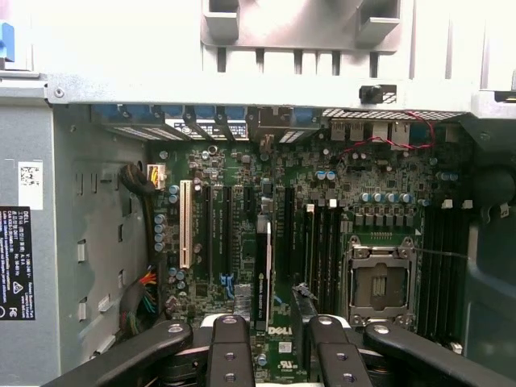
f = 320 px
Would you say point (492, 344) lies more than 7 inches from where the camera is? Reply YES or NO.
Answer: YES
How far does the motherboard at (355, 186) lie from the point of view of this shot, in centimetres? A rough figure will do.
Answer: 32 centimetres
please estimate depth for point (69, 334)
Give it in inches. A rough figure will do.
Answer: 7 inches
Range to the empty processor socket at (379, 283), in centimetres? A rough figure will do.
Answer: 32 centimetres
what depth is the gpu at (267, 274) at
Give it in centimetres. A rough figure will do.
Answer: 25 centimetres
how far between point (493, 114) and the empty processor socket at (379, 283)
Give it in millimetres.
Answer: 198 millimetres
